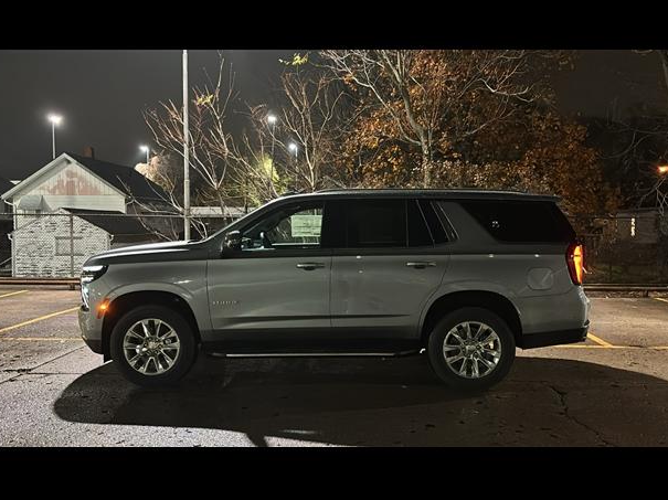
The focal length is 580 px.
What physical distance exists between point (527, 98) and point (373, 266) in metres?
13.8

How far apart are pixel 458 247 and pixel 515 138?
13.2 metres

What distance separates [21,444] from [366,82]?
14.7m

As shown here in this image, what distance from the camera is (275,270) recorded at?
18.5 ft

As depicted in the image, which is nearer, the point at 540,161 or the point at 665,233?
the point at 540,161

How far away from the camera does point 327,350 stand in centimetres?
569

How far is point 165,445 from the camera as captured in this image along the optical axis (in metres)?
4.35

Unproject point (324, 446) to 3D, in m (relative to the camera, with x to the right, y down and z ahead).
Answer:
(-0.07, 1.47, 4.36)

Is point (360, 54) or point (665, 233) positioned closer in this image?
point (360, 54)

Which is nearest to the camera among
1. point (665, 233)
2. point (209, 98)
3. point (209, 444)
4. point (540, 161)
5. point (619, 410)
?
point (209, 444)

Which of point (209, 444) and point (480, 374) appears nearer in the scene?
point (209, 444)

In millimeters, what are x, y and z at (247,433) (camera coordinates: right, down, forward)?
(-683, 1455, 4639)

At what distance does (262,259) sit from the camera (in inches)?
222

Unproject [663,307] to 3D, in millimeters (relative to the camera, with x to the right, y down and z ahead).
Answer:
(6578, 1148, 11604)

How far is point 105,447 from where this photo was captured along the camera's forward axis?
4316mm

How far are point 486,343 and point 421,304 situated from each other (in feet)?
2.47

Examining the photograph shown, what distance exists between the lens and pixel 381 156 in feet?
55.1

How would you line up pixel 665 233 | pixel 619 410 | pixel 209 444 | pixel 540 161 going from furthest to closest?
pixel 665 233, pixel 540 161, pixel 619 410, pixel 209 444

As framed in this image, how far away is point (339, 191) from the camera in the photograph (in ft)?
19.5

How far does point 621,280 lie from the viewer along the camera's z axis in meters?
18.1

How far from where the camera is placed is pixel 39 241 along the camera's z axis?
24465mm

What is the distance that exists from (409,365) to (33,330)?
19.3 ft

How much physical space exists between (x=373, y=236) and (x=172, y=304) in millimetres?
2090
